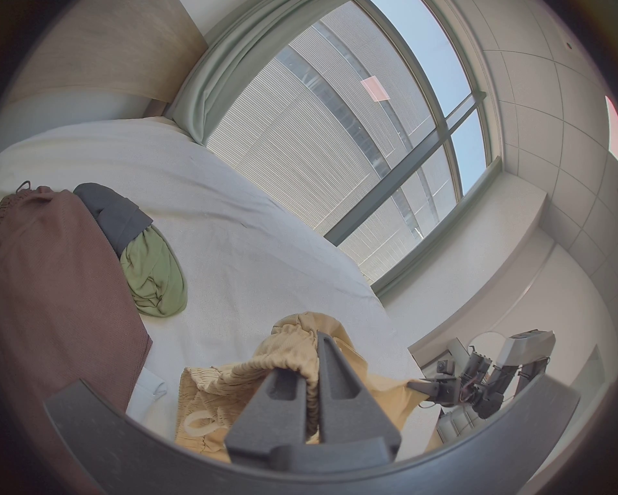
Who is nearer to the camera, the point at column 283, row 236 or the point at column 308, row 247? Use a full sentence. Measured from the camera, the closer of the point at column 283, row 236 and the point at column 308, row 247 is the point at column 283, row 236.
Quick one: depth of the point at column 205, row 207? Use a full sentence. Along the camera's viewing axis, the point at column 205, row 207 is 430 mm out.
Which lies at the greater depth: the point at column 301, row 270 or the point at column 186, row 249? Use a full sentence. Out of the point at column 301, row 270 and the point at column 186, row 249, the one further from the camera is the point at column 301, row 270.
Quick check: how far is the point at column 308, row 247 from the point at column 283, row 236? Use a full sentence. A string stretched from the point at column 308, row 247 to the point at column 283, row 236 would measure 209 mm.
